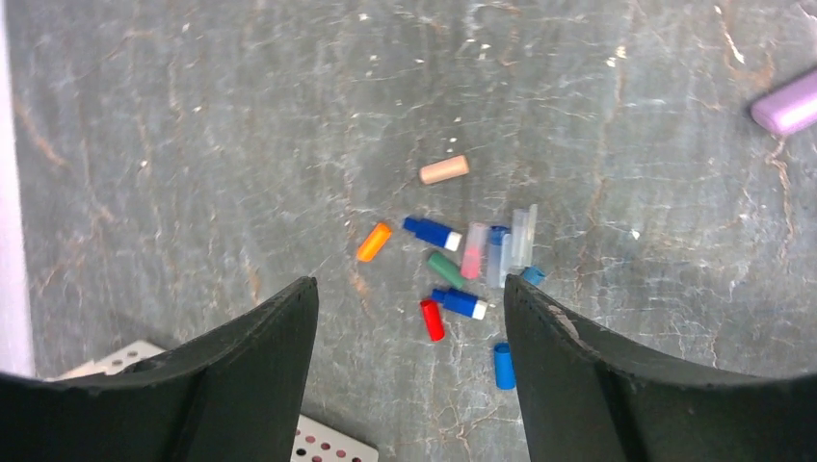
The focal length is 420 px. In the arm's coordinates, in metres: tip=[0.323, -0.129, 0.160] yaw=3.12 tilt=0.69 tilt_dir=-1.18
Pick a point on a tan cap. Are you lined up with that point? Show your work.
Tan cap: at (444, 169)
Where the gripper would land if lowered straight down: (480, 204)
Gap right in the image ≈ -0.023 m
Gap up in the image ≈ 0.025 m
Image right, in the arm's axes = (cos(yaw), sin(yaw)) = (cos(3.12), sin(3.12)) = (-1.000, 0.022)
Image up, in the arm's axes = (-sin(yaw), cos(yaw)) = (-0.022, -1.000)
Move = gap right × image right + gap up × image up = -0.023 × (-1.000, 0.022) + 0.025 × (-0.022, -1.000) = (0.022, -0.026) m
Target = tip + move = (0.323, -0.129) + (0.022, -0.026) = (0.345, -0.155) m
Distance to move = √(0.022² + (-0.026)²) = 0.034 m
Lined up (within 0.02 m)? 0.034 ≥ 0.02, so no
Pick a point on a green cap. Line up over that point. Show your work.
Green cap: at (444, 269)
Where the gripper would land if lowered straight down: (480, 204)
Gap right in the image ≈ -0.022 m
Gap up in the image ≈ -0.045 m
Image right, in the arm's axes = (cos(yaw), sin(yaw)) = (cos(3.12), sin(3.12)) = (-1.000, 0.022)
Image up, in the arm's axes = (-sin(yaw), cos(yaw)) = (-0.022, -1.000)
Move = gap right × image right + gap up × image up = -0.022 × (-1.000, 0.022) + (-0.045) × (-0.022, -1.000) = (0.023, 0.045) m
Target = tip + move = (0.323, -0.129) + (0.023, 0.045) = (0.346, -0.084) m
Distance to move = √(0.023² + 0.045²) = 0.051 m
Lined up before moving (within 0.02 m)? 0.051 ≥ 0.02, so no
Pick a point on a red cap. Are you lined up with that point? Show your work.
Red cap: at (433, 319)
Where the gripper would land if lowered straight down: (480, 204)
Gap right in the image ≈ -0.031 m
Gap up in the image ≈ -0.087 m
Image right, in the arm's axes = (cos(yaw), sin(yaw)) = (cos(3.12), sin(3.12)) = (-1.000, 0.022)
Image up, in the arm's axes = (-sin(yaw), cos(yaw)) = (-0.022, -1.000)
Move = gap right × image right + gap up × image up = -0.031 × (-1.000, 0.022) + (-0.087) × (-0.022, -1.000) = (0.033, 0.086) m
Target = tip + move = (0.323, -0.129) + (0.033, 0.086) = (0.356, -0.043) m
Distance to move = √(0.033² + 0.086²) = 0.092 m
Lined up (within 0.02 m)? 0.092 ≥ 0.02, so no
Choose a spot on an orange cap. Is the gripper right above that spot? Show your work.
Orange cap: at (374, 242)
Where the gripper would land if lowered straight down: (480, 204)
Gap right in the image ≈ -0.075 m
Gap up in the image ≈ -0.030 m
Image right, in the arm's axes = (cos(yaw), sin(yaw)) = (cos(3.12), sin(3.12)) = (-1.000, 0.022)
Image up, in the arm's axes = (-sin(yaw), cos(yaw)) = (-0.022, -1.000)
Move = gap right × image right + gap up × image up = -0.075 × (-1.000, 0.022) + (-0.030) × (-0.022, -1.000) = (0.076, 0.028) m
Target = tip + move = (0.323, -0.129) + (0.076, 0.028) = (0.399, -0.101) m
Distance to move = √(0.076² + 0.028²) = 0.081 m
Lined up (within 0.02 m)? 0.081 ≥ 0.02, so no
